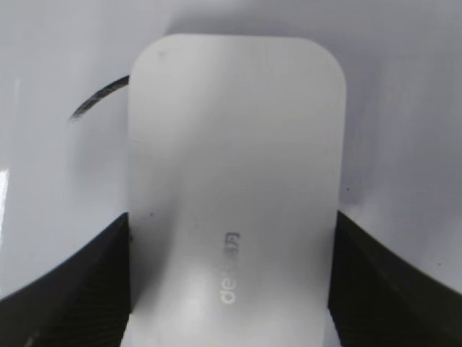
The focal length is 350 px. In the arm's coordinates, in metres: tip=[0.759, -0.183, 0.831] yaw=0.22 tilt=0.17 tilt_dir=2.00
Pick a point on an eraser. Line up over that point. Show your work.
Eraser: at (234, 160)
Going straight down, the gripper lands at: (229, 234)
Gap right in the image ≈ 0.002 m
Gap up in the image ≈ 0.029 m
Image right, in the arm's axes = (cos(yaw), sin(yaw)) = (cos(0.22), sin(0.22)) = (0.976, 0.218)
Image up, in the arm's axes = (-sin(yaw), cos(yaw)) = (-0.218, 0.976)
Move = gap right × image right + gap up × image up = 0.002 × (0.976, 0.218) + 0.029 × (-0.218, 0.976) = (-0.004, 0.029) m
Target = tip + move = (0.759, -0.183) + (-0.004, 0.029) = (0.755, -0.154) m
Distance to move = √((-0.004)² + 0.029²) = 0.029 m
Lined up already (within 0.02 m)? 0.029 ≥ 0.02, so no
